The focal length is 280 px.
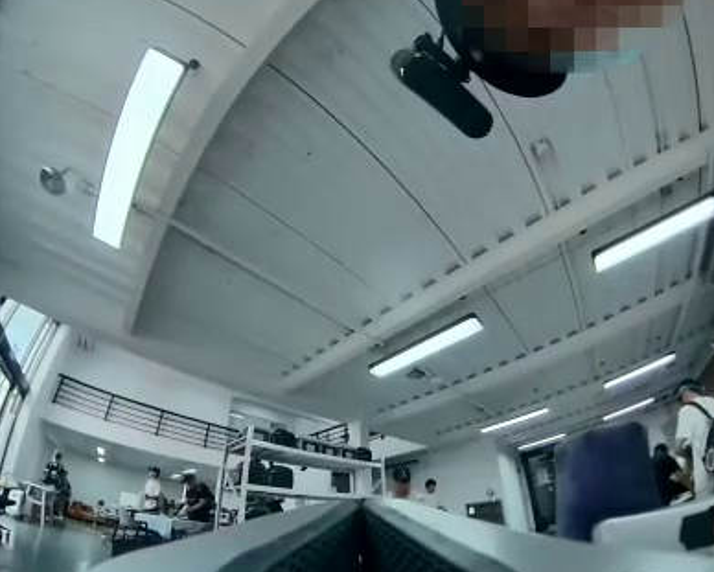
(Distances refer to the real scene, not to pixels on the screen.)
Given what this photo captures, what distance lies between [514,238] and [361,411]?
134.93 inches

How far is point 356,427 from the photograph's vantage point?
392.4 cm

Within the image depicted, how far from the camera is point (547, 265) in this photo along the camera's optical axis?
7.265 feet

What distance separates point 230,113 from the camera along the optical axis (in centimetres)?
143.0

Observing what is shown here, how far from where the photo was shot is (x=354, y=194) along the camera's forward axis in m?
1.82

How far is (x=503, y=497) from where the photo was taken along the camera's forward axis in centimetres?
419.2

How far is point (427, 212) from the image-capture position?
75.54 inches

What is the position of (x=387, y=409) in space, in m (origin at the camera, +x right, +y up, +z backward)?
(0.516, -2.020, -4.248)

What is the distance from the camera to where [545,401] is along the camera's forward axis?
4.19 meters

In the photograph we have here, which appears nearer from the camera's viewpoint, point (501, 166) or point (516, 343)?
point (501, 166)

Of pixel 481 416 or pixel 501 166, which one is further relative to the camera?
pixel 481 416

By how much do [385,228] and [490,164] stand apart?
2.639ft

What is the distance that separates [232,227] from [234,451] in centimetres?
220.9

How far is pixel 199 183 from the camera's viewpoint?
1.68m

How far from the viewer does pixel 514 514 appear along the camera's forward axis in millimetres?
4114

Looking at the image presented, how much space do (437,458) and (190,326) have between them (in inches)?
233.32

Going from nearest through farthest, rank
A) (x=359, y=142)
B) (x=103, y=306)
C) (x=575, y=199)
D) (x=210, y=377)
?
1. (x=359, y=142)
2. (x=575, y=199)
3. (x=103, y=306)
4. (x=210, y=377)

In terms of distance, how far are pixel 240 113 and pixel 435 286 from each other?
1.83 metres

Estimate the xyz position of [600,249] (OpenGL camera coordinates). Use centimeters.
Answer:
(171.3, 36.0, -165.8)

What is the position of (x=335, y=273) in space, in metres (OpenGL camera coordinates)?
(-0.169, 0.106, -2.260)

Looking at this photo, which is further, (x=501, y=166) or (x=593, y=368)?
(x=593, y=368)

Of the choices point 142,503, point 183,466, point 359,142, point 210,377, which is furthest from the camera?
point 183,466

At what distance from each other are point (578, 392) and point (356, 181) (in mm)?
4982
